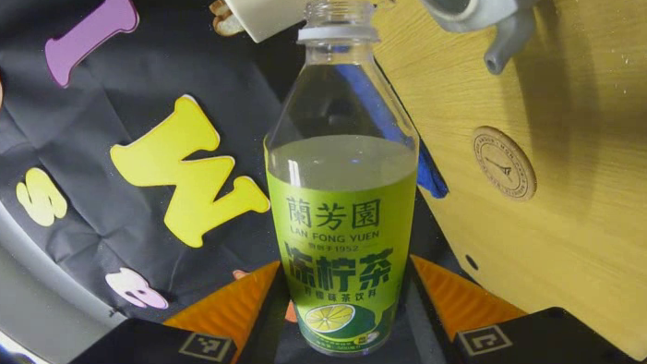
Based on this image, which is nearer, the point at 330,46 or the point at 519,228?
the point at 330,46

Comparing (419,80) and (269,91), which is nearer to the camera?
(419,80)

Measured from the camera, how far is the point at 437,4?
0.108m

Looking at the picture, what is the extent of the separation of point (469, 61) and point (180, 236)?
59.9cm

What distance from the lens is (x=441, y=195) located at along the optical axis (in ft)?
1.736

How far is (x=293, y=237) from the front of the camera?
0.105 meters

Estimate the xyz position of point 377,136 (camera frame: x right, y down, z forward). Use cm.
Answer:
(1.8, -1.7, 9.3)

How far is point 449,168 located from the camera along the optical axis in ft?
1.477

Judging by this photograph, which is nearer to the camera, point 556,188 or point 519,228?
point 556,188

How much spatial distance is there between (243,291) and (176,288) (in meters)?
0.661

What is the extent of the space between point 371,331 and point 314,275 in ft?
0.170

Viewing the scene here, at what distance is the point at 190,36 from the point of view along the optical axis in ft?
1.234

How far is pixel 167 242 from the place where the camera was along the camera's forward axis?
1.824 ft

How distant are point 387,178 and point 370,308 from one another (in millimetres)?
69

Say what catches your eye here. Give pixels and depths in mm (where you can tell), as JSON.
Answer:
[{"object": "round cork coaster", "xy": [504, 163], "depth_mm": 291}, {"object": "clear bottle", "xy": [341, 209]}]

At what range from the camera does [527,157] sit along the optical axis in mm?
239

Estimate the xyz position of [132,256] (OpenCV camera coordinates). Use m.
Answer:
(-0.458, 0.224, 0.577)

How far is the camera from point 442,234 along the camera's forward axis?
59.7cm
